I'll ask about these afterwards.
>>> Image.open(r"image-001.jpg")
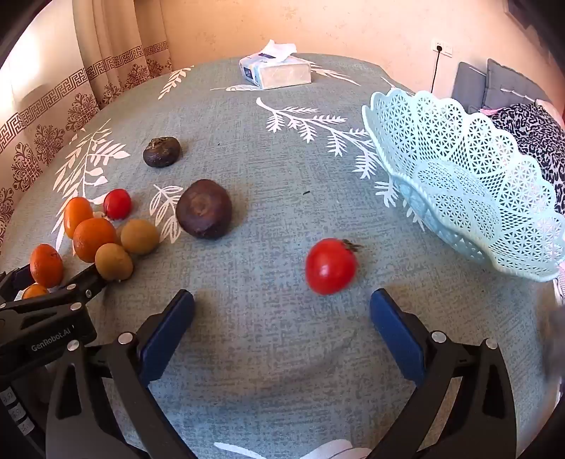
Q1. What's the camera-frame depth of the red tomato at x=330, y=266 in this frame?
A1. 9.7 cm

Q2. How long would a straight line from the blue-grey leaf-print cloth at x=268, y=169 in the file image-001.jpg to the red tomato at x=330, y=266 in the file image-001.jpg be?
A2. 10.9 cm

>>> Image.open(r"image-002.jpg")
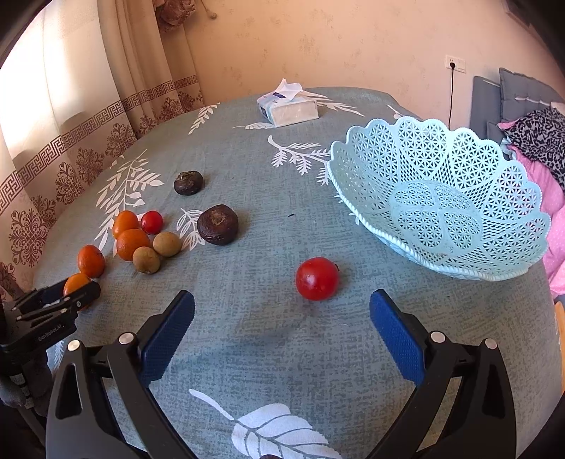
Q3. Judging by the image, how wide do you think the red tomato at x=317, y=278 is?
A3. 2.9 cm

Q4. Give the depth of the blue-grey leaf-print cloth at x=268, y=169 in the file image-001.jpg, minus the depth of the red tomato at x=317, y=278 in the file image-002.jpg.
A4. 4.5 cm

